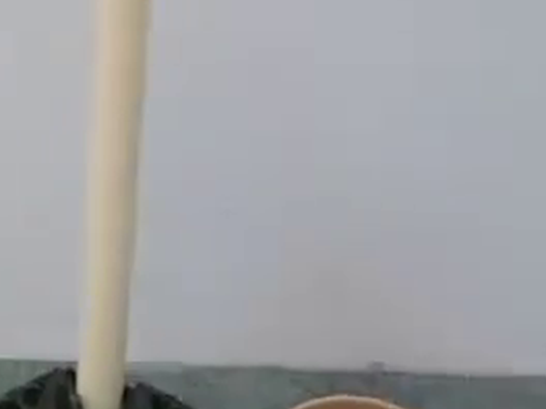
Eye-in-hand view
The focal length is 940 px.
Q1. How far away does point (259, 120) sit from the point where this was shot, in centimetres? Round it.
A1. 56 cm.

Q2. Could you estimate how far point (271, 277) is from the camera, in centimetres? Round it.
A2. 62 cm.

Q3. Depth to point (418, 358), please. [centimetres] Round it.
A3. 67 cm.

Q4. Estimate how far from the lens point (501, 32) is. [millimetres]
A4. 539 mm.

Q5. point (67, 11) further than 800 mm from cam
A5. Nope.

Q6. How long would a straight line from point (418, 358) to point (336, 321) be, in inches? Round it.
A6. 3 in.

